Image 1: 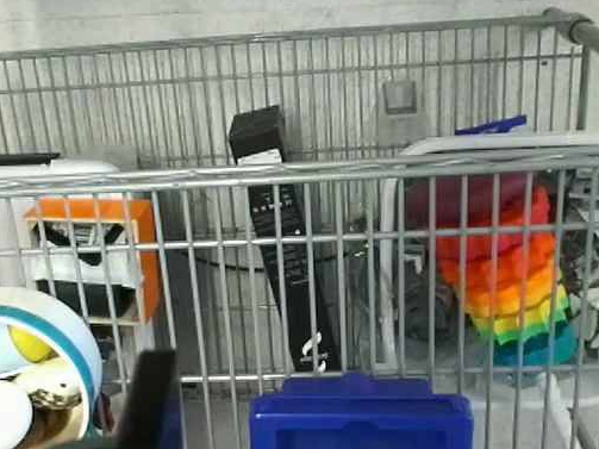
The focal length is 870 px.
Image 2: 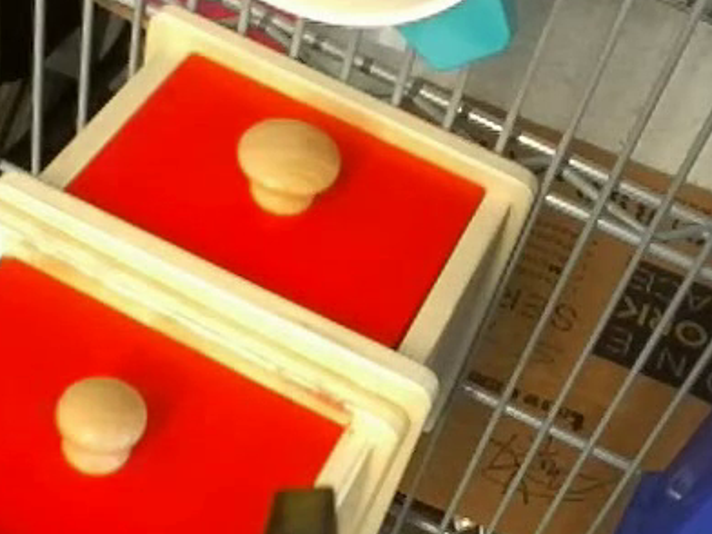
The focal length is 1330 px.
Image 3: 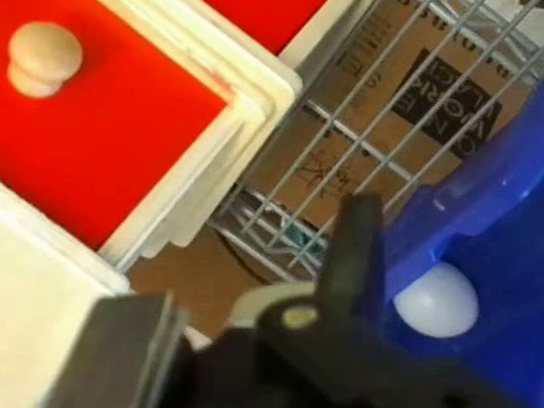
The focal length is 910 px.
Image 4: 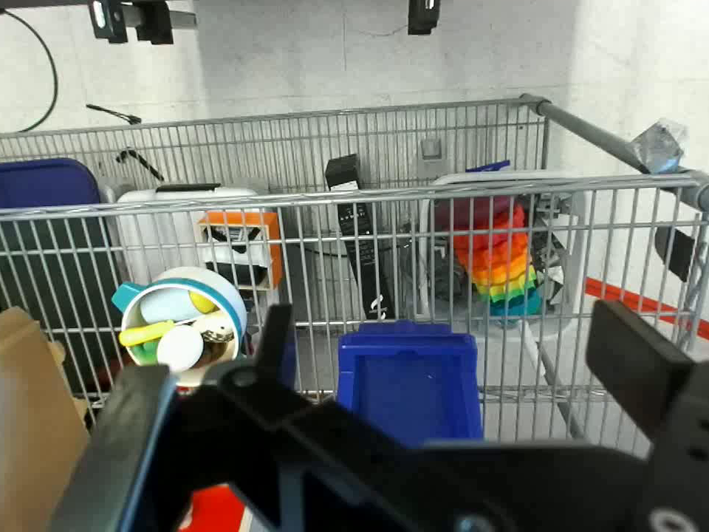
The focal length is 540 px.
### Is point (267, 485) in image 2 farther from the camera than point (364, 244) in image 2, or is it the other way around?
point (364, 244) in image 2

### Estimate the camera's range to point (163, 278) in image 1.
about 39.5 inches

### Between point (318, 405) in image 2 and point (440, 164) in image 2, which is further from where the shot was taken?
point (440, 164) in image 2

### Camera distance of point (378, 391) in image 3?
about 3.7 inches

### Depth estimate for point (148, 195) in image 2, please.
about 16.9 inches

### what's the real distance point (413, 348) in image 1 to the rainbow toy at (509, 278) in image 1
about 7.8 inches

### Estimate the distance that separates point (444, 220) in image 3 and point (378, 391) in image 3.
about 10.5 inches

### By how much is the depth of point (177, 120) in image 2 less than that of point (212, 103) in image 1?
31.1 inches

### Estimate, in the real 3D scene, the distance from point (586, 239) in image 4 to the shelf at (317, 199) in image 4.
about 28.7 inches

